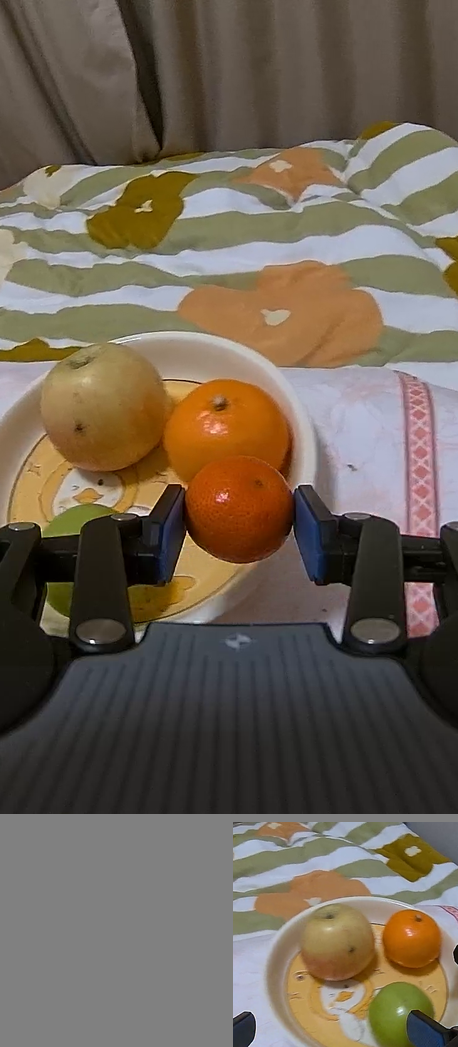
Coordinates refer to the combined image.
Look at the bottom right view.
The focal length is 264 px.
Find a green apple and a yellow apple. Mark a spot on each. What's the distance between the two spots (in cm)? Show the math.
Green apple: pixel (397, 1013), depth ≈ 18.4 cm
Yellow apple: pixel (337, 941), depth ≈ 22.0 cm
Offset across the image ≈ 6.9 cm
Depth offset = 22.0 − 18.4 = 3.6 cm
Total distance = √(offset across the image² + depth offset²) = √(6.9² + 3.6²) = 7.8 cm
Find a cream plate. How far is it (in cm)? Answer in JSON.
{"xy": [279, 992], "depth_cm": 23.8}
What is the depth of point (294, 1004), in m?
0.241
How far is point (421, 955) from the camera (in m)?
0.239
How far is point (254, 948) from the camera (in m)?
0.301
